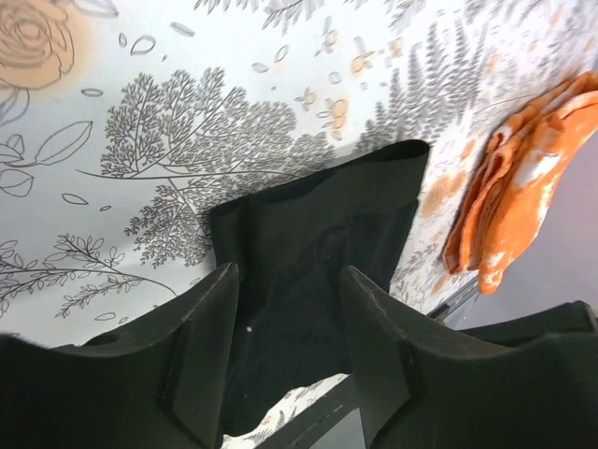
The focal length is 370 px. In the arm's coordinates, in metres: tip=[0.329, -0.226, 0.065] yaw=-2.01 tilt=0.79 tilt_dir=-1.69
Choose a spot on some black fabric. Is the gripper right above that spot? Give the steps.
Black fabric: pixel (291, 234)
Going straight down, the gripper lands at: (231, 228)
Gap right in the picture: about 0.036 m
Gap up in the picture: about -0.021 m
Picture right, in the arm's axes = (cos(yaw), sin(yaw)) = (cos(-2.01), sin(-2.01)) = (-0.425, -0.905)
Picture up, in the arm's axes = (-sin(yaw), cos(yaw)) = (0.905, -0.425)
Move = gap right * picture right + gap up * picture up = 0.036 * (-0.425, -0.905) + (-0.021) * (0.905, -0.425) = (-0.034, -0.024) m
Goal = tip + move = (0.329, -0.226) + (-0.034, -0.024) = (0.295, -0.250) m
Distance to move = sqrt((-0.034)^2 + (-0.024)^2) = 0.042 m
Lined up (within 0.02 m)? 0.042 >= 0.02, so no
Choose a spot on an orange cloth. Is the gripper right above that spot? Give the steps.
Orange cloth: pixel (530, 152)
Going straight down, the gripper lands at: (231, 228)
Gap right in the picture: about 0.326 m
Gap up in the picture: about -0.054 m (as if seen from straight overhead; perspective puts the point's pixel above the landing spot)
Picture right, in the arm's axes = (cos(yaw), sin(yaw)) = (cos(-2.01), sin(-2.01)) = (-0.425, -0.905)
Picture up, in the arm's axes = (-sin(yaw), cos(yaw)) = (0.905, -0.425)
Move = gap right * picture right + gap up * picture up = 0.326 * (-0.425, -0.905) + (-0.054) * (0.905, -0.425) = (-0.187, -0.272) m
Goal = tip + move = (0.329, -0.226) + (-0.187, -0.272) = (0.142, -0.498) m
Distance to move = sqrt((-0.187)^2 + (-0.272)^2) = 0.330 m
Lined up (within 0.02 m)? 0.330 >= 0.02, so no
